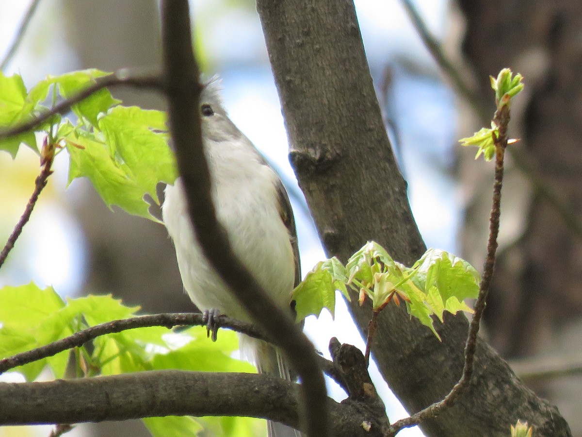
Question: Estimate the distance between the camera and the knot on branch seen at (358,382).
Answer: About 445 millimeters.

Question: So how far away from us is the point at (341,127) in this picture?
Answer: 486 millimeters from the camera.

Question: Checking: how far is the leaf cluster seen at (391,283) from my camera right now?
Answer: Maybe 415 millimeters.

